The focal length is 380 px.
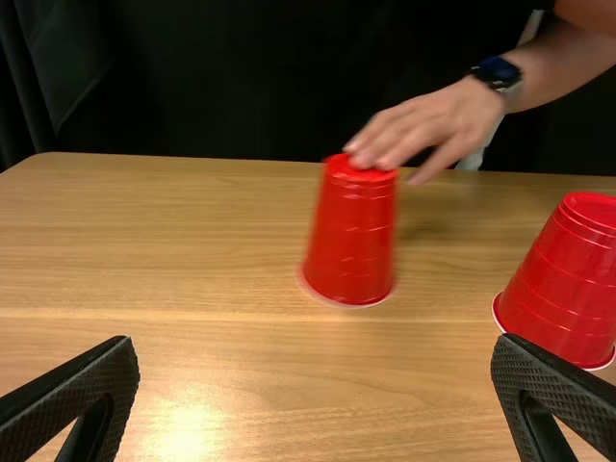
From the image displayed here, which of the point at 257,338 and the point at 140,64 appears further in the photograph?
the point at 140,64

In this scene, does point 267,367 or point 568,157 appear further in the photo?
point 568,157

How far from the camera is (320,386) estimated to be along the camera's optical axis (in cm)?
26.1

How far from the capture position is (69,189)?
486mm

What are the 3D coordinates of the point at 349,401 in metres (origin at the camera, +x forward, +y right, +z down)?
(0.252, 0.026, 0.116)

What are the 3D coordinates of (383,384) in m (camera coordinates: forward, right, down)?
(0.266, 0.051, 0.110)

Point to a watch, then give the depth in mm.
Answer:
(497, 71), 367 mm

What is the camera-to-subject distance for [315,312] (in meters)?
0.324

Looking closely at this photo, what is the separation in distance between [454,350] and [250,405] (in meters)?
0.163

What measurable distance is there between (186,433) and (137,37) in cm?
58.6

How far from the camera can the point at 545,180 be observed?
2.026 feet

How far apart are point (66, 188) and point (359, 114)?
0.464 metres

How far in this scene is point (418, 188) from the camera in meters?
0.558

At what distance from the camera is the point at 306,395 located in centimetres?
25.4

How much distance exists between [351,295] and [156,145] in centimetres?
49.9

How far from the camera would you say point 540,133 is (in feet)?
2.221

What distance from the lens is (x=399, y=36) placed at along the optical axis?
0.597 metres

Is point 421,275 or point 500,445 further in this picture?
point 421,275
